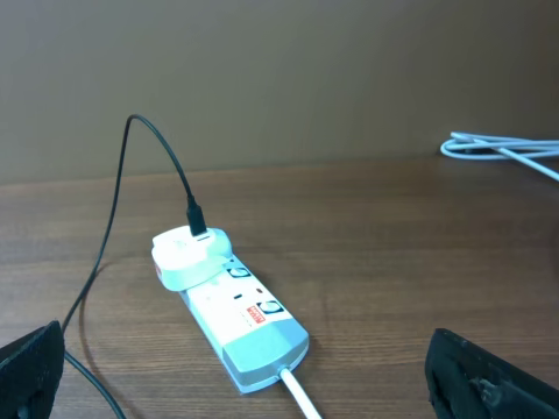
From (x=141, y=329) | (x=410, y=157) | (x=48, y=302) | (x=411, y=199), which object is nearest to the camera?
(x=141, y=329)

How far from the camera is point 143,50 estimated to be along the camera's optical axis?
20.62 inches

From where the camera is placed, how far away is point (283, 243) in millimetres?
430

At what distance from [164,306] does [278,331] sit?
0.399ft

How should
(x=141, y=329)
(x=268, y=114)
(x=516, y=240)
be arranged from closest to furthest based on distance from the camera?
(x=141, y=329)
(x=516, y=240)
(x=268, y=114)

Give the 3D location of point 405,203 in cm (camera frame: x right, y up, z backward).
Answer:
(16.2, 0.8, -50.5)

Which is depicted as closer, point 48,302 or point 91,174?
point 48,302

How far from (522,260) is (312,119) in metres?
0.336

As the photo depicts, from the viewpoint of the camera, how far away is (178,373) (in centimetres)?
28.3

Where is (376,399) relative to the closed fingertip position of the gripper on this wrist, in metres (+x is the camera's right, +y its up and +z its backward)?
(0.075, -0.096, -0.171)

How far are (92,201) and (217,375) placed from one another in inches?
14.54

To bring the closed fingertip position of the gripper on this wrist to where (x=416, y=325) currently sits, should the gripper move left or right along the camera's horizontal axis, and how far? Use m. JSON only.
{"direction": "right", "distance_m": 0.121}

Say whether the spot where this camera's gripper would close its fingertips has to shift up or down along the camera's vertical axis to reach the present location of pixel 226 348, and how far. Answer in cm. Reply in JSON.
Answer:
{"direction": "down", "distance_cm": 6.7}

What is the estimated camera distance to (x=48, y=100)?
54.7 cm

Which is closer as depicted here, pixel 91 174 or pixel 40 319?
pixel 40 319

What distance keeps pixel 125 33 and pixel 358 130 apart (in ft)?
1.235

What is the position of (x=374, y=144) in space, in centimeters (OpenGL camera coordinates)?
(15.2, 10.5, -62.8)

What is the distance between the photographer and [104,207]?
1.709 ft

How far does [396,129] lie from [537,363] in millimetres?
406

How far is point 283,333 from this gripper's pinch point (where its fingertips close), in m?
0.202

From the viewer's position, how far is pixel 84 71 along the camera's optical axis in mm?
531

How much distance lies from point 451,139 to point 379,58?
0.183m

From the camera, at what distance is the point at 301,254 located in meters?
0.414

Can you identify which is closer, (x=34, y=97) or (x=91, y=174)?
(x=34, y=97)

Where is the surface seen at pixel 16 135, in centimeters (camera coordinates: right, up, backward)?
(-42.3, 12.0, -56.9)

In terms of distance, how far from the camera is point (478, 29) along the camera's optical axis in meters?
0.551

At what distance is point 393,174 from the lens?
0.581 m
